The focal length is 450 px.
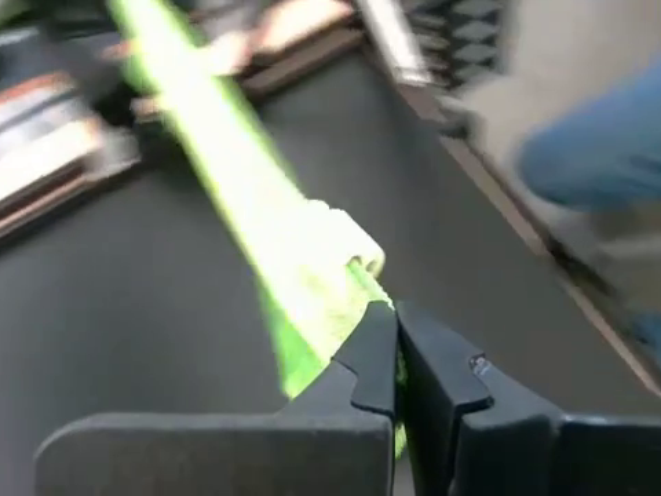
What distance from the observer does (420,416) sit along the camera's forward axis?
0.08 meters

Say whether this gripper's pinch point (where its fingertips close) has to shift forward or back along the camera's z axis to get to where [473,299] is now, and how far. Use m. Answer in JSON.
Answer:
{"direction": "forward", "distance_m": 0.338}

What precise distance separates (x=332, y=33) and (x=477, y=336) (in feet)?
1.58

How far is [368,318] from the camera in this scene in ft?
0.30

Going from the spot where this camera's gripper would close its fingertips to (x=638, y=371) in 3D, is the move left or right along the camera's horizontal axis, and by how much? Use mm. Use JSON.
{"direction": "right", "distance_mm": 254}

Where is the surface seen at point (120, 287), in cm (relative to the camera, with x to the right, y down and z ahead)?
(-26.5, 5.0, 57.7)

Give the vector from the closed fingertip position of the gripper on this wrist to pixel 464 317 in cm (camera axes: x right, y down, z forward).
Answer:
(11.9, 5.0, 33.2)

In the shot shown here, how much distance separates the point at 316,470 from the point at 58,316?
2.143 feet

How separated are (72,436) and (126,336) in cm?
56.2

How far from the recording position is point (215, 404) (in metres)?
0.48

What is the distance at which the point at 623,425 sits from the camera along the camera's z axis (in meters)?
0.03

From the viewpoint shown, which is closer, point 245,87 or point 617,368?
point 617,368

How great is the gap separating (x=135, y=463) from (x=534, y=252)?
0.47m

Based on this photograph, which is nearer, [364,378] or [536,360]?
[364,378]

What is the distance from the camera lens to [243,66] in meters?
0.66

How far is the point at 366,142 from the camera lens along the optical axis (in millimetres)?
569

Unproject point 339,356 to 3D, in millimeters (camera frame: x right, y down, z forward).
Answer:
(2, 18, 76)

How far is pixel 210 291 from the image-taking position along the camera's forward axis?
0.54 meters

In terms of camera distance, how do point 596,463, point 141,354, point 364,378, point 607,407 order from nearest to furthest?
point 596,463 < point 364,378 < point 607,407 < point 141,354

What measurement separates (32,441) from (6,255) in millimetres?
280

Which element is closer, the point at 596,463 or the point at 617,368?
the point at 596,463

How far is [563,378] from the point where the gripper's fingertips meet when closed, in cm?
35.5

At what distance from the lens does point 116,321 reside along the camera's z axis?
558mm

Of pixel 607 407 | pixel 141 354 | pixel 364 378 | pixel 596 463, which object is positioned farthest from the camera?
pixel 141 354

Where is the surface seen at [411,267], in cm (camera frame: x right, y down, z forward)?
(8.8, 2.2, 48.1)

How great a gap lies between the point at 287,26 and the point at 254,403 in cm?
53.4

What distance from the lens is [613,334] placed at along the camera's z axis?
0.39 metres
